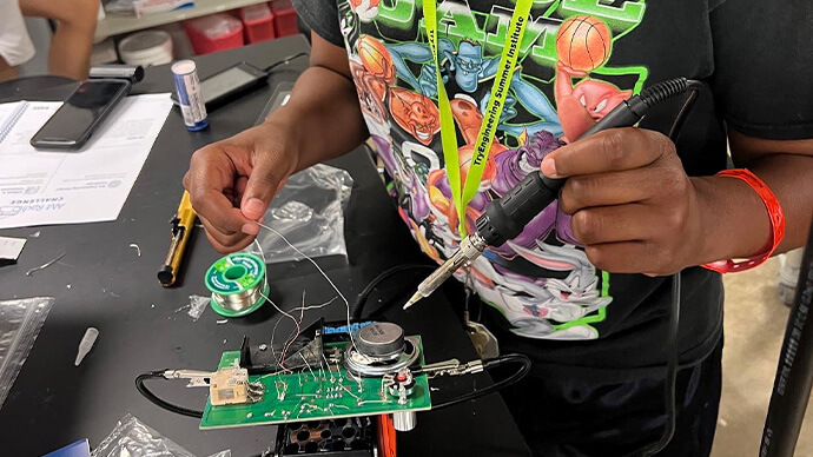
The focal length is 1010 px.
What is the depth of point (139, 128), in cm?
104.9
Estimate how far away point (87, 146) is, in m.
1.023
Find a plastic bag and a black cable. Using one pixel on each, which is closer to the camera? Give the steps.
Plastic bag: pixel (308, 216), depth ≈ 90.0 cm
Black cable: pixel (495, 385), depth ≈ 69.7 cm
Depths: 69.7 < 90.0
Answer: black cable
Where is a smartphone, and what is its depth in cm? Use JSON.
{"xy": [80, 114], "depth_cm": 105.7}
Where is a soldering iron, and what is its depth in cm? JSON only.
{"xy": [543, 189], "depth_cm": 62.4}
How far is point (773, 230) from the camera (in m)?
0.670
